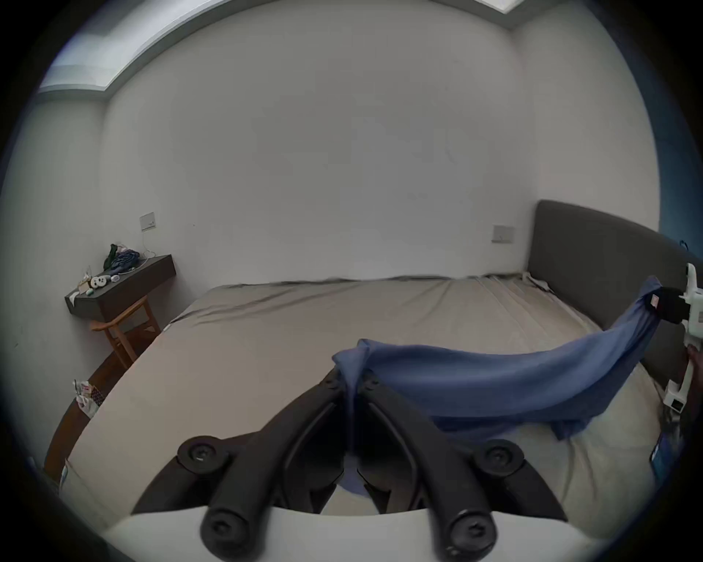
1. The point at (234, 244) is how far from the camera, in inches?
Approx. 38.7 inches
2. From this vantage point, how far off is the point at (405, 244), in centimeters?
Approx. 100.9 centimeters
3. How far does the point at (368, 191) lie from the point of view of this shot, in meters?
Approx. 0.902 meters
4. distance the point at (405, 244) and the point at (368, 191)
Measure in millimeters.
Approx. 317 millimeters
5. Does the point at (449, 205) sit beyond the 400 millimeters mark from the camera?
Yes
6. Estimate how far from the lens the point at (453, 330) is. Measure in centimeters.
Approx. 65.4 centimeters
